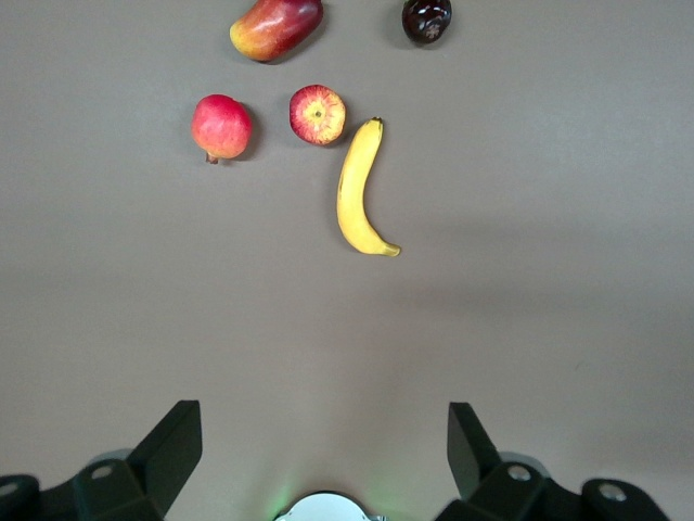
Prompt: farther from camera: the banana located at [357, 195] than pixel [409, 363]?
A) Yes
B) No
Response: B)

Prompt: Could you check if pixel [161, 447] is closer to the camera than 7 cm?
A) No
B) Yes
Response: A)

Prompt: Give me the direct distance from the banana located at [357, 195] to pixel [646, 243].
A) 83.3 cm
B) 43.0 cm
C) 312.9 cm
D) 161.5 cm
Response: B)

